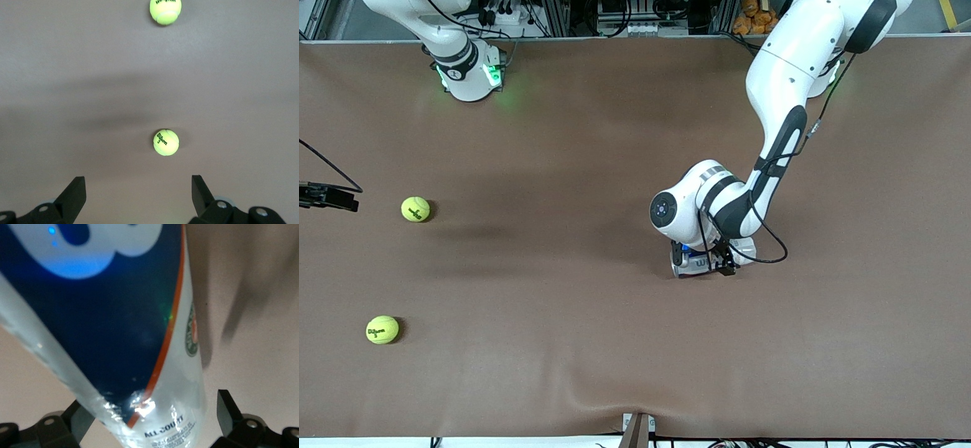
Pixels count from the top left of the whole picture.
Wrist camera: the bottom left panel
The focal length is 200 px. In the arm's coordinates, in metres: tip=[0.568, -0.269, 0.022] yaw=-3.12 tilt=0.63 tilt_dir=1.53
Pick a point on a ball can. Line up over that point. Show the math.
Ball can: pixel (120, 316)
Spot straight below the gripper: (160, 368)
Gap right in the image ≈ -0.004 m
Gap up in the image ≈ 0.111 m
Image right, in the arm's axes = (cos(yaw), sin(yaw)) = (cos(-3.12), sin(-3.12)) = (-1.000, -0.022)
Image up, in the arm's axes = (-sin(yaw), cos(yaw)) = (0.022, -1.000)
Move = gap right × image right + gap up × image up = -0.004 × (-1.000, -0.022) + 0.111 × (0.022, -1.000) = (0.006, -0.111) m
Target = tip + move = (0.568, -0.269) + (0.006, -0.111) = (0.574, -0.380) m
Distance to move = √(0.006² + (-0.111)²) = 0.111 m
Lined up to begin with (within 0.02 m)? 0.111 ≥ 0.02, so no
